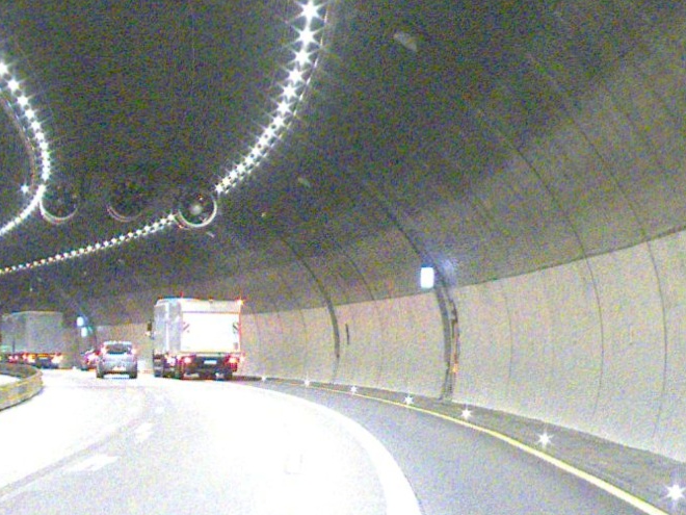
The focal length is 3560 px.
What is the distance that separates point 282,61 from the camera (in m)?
80.1

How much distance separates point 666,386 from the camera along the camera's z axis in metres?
55.1

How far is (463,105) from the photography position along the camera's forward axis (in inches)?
2644

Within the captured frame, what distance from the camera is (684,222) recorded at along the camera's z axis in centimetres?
4909

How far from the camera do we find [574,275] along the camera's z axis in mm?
70824

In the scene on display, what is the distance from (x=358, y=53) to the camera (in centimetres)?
6811

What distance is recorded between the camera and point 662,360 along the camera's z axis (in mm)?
55574

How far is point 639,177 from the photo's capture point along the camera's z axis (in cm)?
5111

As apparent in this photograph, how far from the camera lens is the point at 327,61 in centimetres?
7550
